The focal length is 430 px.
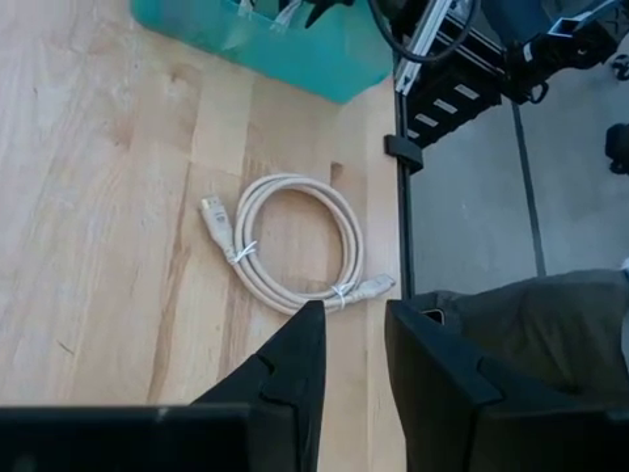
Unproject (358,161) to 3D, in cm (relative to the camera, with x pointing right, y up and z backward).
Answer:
(4.8, 8.1, -46.5)

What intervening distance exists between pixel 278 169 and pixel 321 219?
0.063m

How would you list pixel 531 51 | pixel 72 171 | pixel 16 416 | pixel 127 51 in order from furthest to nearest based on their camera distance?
pixel 531 51 → pixel 127 51 → pixel 72 171 → pixel 16 416

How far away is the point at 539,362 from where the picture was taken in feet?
2.756

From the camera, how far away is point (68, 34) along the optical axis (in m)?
0.335

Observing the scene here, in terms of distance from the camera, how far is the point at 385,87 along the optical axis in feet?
1.747

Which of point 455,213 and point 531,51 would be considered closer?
point 531,51

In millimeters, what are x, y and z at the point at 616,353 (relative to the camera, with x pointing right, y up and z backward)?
(533, -207, -739)

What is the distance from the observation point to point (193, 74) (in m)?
0.386

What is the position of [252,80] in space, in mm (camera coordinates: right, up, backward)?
(-62, 154, -421)

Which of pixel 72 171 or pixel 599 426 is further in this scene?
pixel 72 171

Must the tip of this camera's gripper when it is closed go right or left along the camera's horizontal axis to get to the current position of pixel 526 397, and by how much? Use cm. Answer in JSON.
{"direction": "right", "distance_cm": 2.0}

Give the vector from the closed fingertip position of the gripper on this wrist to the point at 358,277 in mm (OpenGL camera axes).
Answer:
(31, -19, -290)

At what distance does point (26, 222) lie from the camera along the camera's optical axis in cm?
28.0

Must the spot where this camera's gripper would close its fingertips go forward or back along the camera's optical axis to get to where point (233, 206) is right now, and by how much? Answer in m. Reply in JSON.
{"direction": "forward", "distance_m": 0.257}

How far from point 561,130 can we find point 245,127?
2880mm

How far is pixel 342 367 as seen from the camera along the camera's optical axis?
1.224 feet

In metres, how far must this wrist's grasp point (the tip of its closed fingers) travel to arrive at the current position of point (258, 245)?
0.263

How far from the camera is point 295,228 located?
0.392m

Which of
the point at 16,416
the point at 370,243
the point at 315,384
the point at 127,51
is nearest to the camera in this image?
the point at 16,416

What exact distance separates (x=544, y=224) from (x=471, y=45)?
6.141 ft

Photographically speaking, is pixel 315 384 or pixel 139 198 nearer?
pixel 315 384

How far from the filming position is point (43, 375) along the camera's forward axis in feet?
0.849

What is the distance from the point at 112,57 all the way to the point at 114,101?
0.042 meters

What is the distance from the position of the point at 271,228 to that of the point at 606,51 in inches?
22.24

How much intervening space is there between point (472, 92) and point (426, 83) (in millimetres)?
83

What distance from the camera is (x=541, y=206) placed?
2.279 meters
